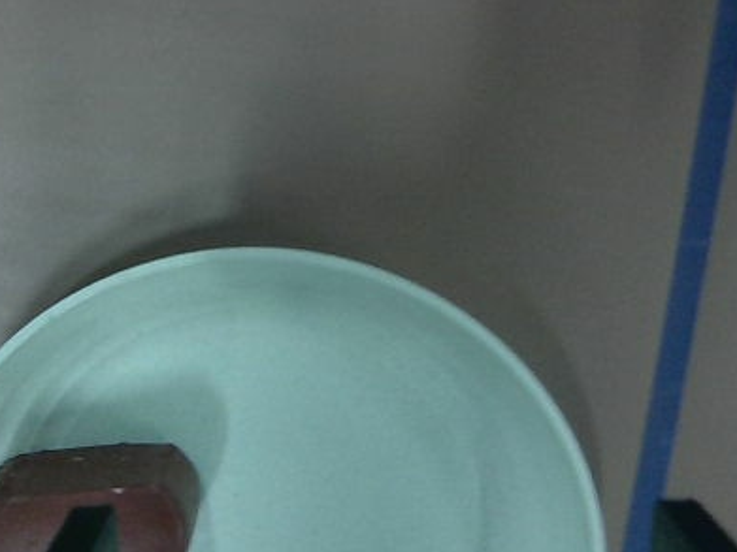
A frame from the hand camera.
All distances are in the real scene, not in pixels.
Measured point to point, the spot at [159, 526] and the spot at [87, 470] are 2.9 centimeters apart.
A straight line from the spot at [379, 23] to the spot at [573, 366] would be 12.1 centimeters long.
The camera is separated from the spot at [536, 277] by 27.2 centimeters.
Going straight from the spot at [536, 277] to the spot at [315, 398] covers 7.7 centimeters.
